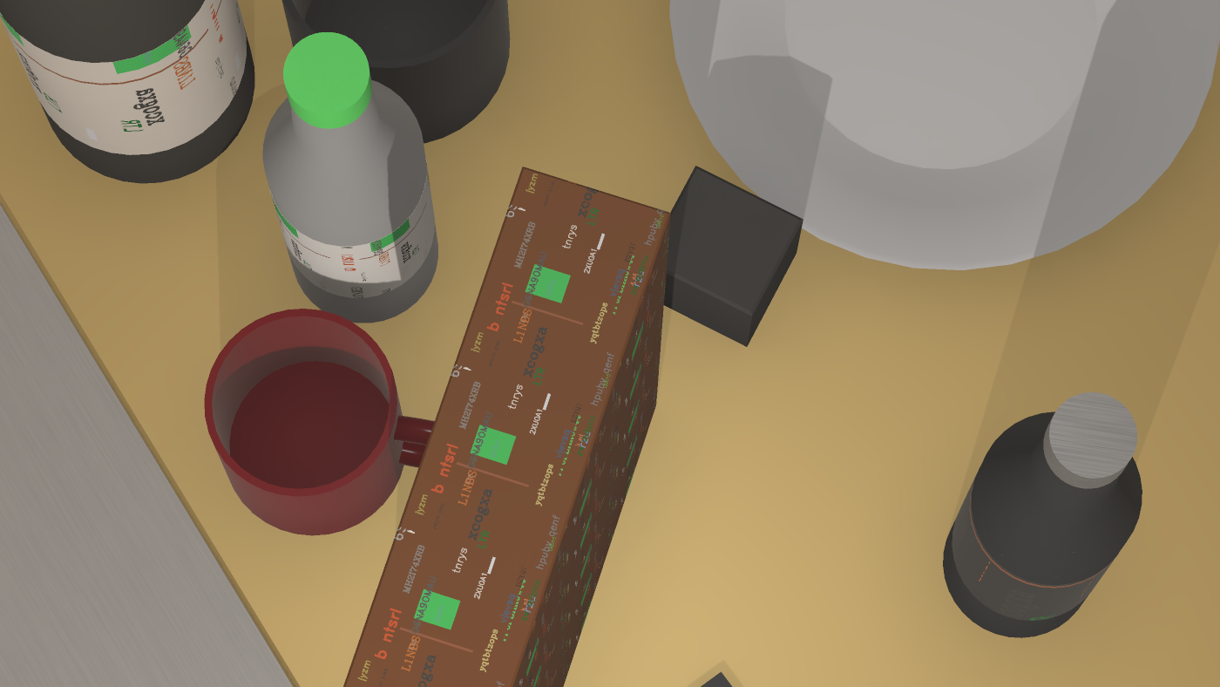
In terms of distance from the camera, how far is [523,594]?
3.964 ft

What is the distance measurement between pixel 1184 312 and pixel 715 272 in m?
0.199

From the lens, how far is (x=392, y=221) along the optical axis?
4.581 ft

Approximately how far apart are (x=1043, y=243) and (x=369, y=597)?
30.5 cm

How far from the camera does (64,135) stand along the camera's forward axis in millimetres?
1507

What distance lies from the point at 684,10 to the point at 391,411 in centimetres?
22.1

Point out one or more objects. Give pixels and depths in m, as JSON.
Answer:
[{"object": "bottle", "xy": [350, 184], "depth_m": 1.362}]

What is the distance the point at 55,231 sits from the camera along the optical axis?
1527 mm

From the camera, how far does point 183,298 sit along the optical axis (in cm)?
152.0

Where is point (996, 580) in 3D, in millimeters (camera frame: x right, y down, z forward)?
(145, 89, 1402)

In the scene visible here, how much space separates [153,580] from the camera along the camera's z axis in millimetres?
2269

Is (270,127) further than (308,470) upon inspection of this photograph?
No

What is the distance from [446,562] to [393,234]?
23.1 cm

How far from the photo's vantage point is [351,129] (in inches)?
52.09

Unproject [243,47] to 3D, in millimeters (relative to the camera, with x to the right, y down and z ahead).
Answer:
(-146, -118, 1492)

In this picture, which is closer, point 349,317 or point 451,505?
point 451,505

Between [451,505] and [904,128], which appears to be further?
[904,128]

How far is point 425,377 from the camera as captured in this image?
151.3 cm
